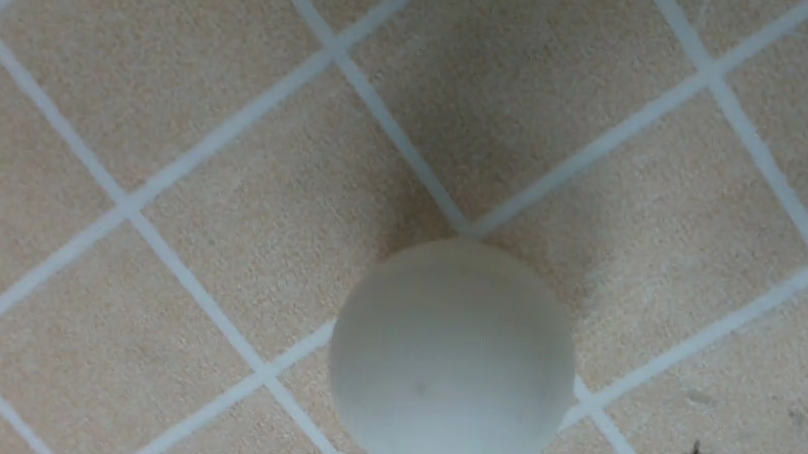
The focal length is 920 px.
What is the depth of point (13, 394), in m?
0.180
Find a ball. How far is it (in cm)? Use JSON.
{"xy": [452, 364], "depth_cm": 13.0}
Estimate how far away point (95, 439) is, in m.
0.182
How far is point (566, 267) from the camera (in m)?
0.162
